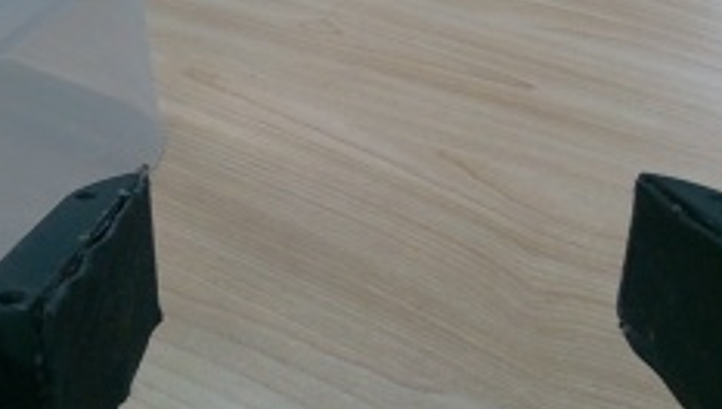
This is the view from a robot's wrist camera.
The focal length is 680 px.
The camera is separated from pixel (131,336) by 8.6 cm.
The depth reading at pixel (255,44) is 30.6 cm.
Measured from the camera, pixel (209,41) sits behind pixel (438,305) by 8.2 cm.
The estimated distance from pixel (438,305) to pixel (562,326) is 4.0 cm.
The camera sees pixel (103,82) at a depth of 20.7 cm.
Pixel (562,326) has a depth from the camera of 22.3 cm.
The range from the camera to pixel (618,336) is 22.2 cm.
